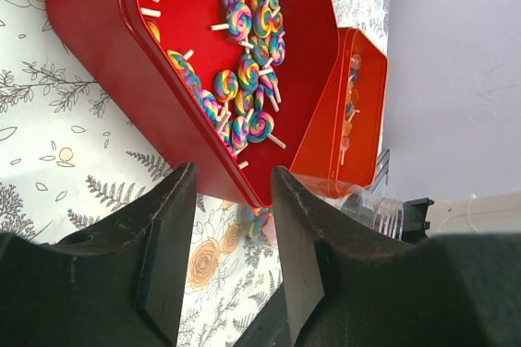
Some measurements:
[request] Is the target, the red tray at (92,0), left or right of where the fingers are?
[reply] left
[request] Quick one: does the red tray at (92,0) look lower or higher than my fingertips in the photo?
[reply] higher
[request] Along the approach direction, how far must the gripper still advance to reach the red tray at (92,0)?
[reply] approx. 2.1 in
